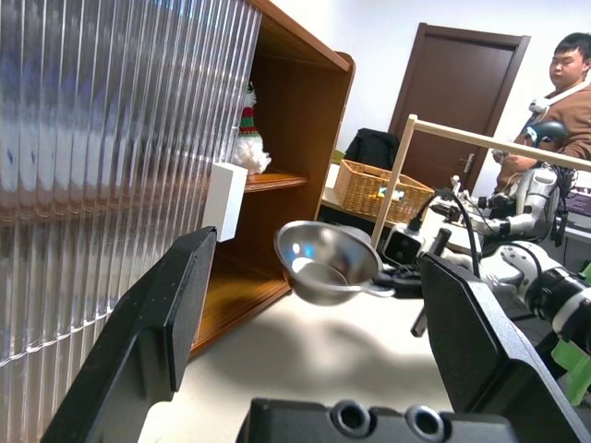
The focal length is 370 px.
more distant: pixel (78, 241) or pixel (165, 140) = pixel (165, 140)
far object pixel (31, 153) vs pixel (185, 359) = pixel (31, 153)
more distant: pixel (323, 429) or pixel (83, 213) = pixel (83, 213)
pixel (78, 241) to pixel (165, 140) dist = 79 millimeters
